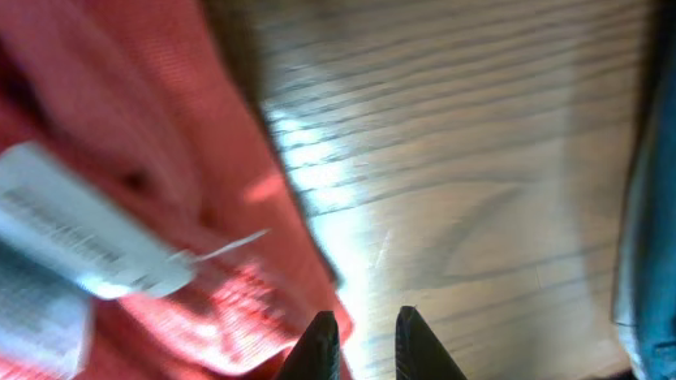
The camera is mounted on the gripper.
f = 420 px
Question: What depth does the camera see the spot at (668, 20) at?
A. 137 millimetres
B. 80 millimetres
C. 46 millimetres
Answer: A

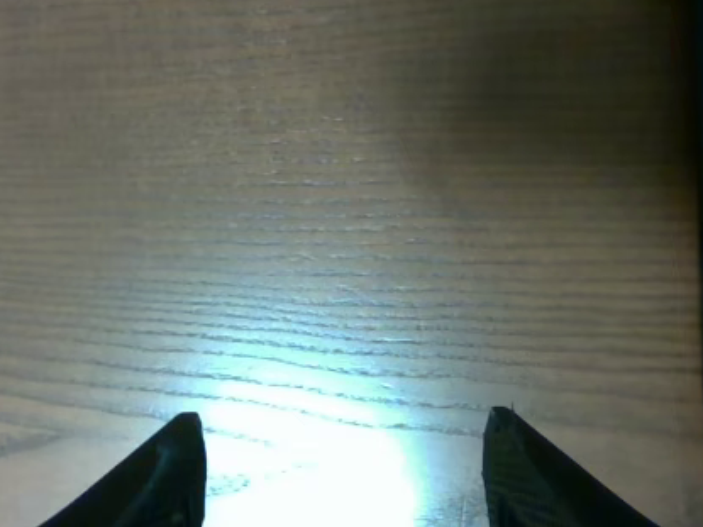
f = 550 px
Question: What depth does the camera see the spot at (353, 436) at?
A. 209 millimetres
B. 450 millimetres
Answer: A

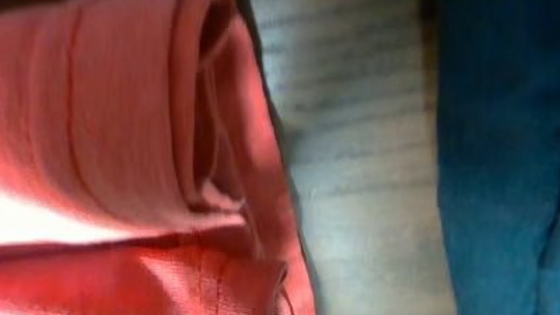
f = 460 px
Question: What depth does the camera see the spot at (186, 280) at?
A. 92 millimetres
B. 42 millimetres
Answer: A

